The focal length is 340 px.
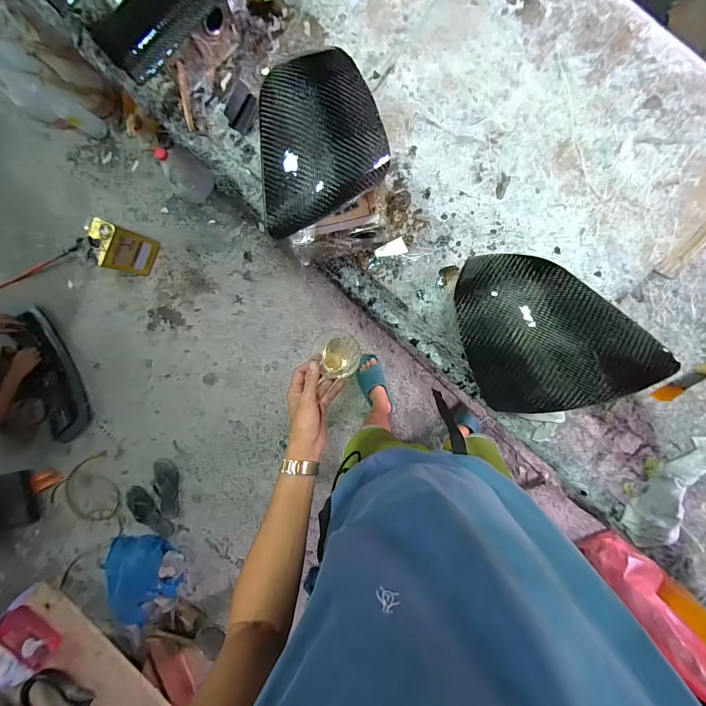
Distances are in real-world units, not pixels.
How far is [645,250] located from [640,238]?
0.072ft

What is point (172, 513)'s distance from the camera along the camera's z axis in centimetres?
151.7

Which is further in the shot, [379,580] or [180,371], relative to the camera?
[180,371]

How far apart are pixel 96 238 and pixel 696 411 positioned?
1.68m

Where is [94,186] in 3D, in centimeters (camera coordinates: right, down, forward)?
(-112.3, -72.3, 147.0)

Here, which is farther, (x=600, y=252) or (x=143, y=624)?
(x=143, y=624)

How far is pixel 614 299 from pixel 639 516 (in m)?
0.36

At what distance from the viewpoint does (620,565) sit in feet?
3.76

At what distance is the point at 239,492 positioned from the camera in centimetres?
147.0

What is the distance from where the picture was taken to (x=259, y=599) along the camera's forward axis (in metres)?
0.39

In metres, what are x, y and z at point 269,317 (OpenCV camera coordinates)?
(-0.345, -0.149, 1.401)

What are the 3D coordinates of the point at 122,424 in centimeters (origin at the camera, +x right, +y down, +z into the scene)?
(-101.2, 31.4, 148.6)

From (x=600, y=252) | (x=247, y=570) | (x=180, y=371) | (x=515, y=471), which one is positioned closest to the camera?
(x=247, y=570)

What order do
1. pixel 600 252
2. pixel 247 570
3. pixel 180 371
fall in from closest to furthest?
1. pixel 247 570
2. pixel 600 252
3. pixel 180 371

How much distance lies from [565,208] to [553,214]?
0.02m

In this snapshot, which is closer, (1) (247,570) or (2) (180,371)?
(1) (247,570)

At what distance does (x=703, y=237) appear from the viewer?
54.2cm

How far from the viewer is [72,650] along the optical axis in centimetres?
118.9

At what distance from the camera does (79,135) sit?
4.592ft

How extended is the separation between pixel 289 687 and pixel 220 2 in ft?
2.92

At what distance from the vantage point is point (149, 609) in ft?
4.86

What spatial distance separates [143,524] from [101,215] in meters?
1.38

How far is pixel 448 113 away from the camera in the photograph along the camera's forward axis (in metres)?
0.60
